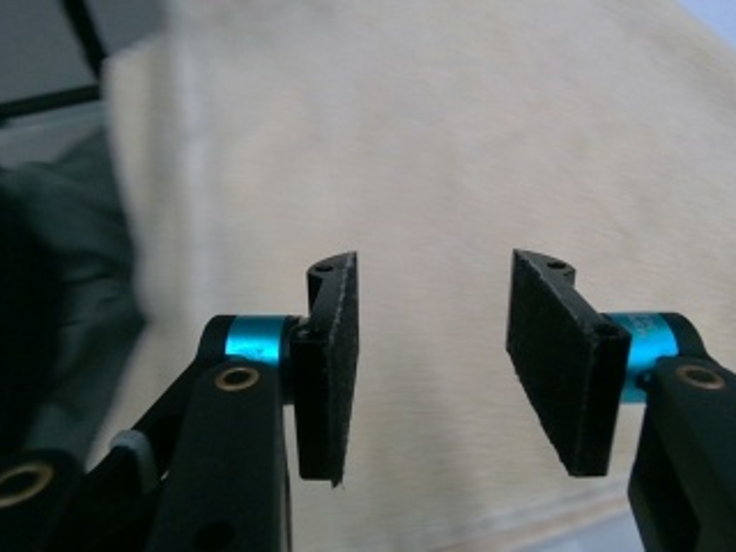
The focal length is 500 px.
> Compute the depth of the towel at (493,139) in camera coordinates. In cm, please. A rough figure will do. Spell it out.
Twenty-five centimetres.
> Estimate the camera's range to the dark sleeve at (1,277). In cm, please. A rough figure will do. Spell it out.
Twenty-seven centimetres.
> Estimate the camera's range to the spot at (435,334). In cm, please. A rough figure will do. Spell it out.
Nineteen centimetres.
> What distance is the spot at (201,272) from the camera at (cm)? A rough figure will do. Spell it out.
Twenty-two centimetres.
